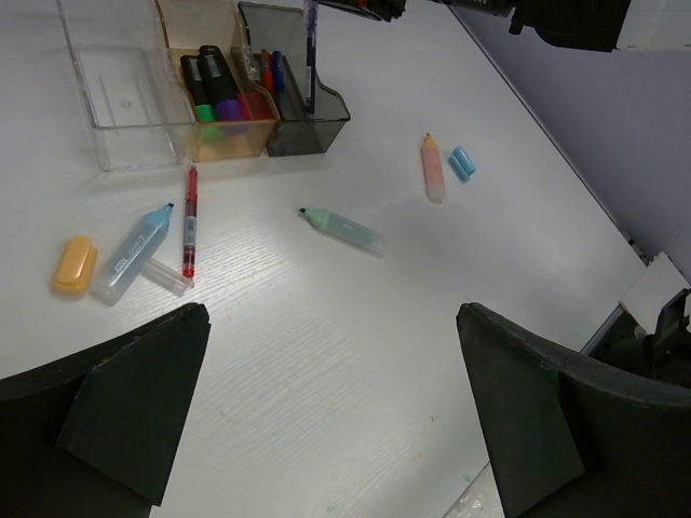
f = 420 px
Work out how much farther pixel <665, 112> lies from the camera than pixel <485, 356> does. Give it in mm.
509 millimetres.
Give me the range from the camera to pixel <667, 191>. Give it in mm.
671 millimetres.
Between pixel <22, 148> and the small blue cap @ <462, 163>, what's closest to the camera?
Pixel <22, 148>.
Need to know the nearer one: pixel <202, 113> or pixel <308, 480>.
Pixel <308, 480>.
